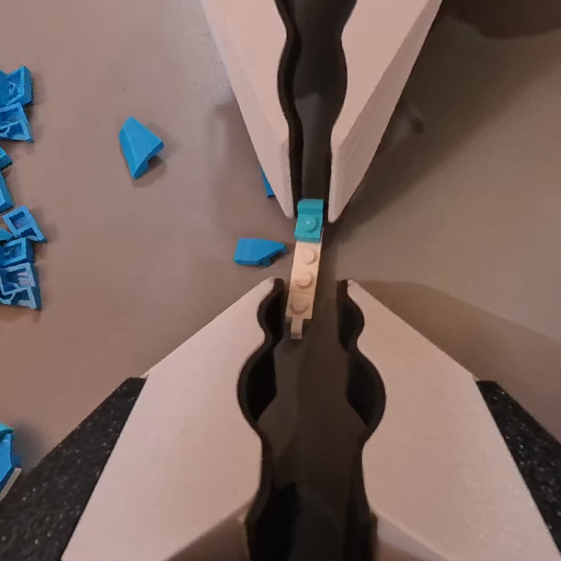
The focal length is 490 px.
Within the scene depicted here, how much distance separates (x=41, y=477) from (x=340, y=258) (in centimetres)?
11.1

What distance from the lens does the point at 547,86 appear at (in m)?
0.189

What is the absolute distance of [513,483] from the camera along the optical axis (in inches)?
2.73

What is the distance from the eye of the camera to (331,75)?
195 millimetres

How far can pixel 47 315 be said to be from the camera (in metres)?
0.159

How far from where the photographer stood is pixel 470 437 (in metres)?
0.078

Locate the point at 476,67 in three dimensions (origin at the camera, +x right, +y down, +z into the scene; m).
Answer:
(0.076, -0.079, 0.194)

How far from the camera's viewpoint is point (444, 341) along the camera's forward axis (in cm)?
14.8

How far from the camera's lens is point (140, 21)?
0.211 meters

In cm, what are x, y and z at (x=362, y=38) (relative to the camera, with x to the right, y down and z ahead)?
(2.2, -6.1, 13.4)

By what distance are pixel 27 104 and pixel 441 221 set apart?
15.3cm

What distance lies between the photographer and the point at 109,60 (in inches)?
7.98

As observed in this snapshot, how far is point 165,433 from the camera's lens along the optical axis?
82 mm

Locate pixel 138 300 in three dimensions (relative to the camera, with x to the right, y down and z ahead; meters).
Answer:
(-0.044, 0.008, 0.159)
